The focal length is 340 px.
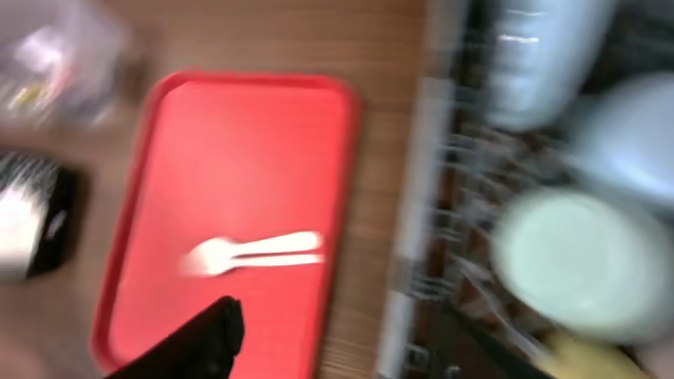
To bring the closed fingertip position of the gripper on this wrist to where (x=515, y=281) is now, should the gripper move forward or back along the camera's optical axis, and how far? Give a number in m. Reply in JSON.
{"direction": "forward", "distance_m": 0.185}

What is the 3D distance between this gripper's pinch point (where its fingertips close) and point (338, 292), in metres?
0.307

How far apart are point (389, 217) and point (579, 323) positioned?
0.196m

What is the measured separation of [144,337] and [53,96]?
329 millimetres

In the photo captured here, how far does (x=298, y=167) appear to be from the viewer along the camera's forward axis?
0.425 metres

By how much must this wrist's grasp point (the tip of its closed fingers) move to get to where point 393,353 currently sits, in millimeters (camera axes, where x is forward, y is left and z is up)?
(177, -48, -97)

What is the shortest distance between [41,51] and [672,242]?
0.783 m

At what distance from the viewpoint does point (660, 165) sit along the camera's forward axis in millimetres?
255

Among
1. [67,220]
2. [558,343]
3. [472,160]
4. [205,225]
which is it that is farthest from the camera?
[67,220]

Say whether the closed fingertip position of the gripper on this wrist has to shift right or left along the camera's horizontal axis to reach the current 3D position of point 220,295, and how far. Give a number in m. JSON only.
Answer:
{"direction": "left", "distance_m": 0.140}

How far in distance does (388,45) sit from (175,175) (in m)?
0.330

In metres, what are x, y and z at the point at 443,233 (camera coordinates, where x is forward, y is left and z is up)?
(0.361, -0.117, -0.047)

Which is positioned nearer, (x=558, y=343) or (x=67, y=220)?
(x=558, y=343)

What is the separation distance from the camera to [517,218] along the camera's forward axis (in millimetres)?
289

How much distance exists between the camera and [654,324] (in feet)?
0.783

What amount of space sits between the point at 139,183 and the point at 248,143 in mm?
172

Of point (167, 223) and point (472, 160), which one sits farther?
point (167, 223)

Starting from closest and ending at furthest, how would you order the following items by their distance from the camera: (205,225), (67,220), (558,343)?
(558,343) → (205,225) → (67,220)

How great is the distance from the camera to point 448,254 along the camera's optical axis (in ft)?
1.176

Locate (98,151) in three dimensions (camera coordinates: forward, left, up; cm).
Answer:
(51.1, 35.5, 5.6)

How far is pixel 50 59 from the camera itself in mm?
516

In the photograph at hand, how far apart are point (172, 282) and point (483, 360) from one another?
456 mm

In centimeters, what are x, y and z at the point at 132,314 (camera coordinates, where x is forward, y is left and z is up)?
(44.8, 26.6, -16.6)

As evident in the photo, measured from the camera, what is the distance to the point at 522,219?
11.22 inches

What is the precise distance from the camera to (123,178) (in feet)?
1.611

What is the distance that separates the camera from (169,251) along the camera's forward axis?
0.450 meters

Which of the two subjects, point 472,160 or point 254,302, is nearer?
point 472,160
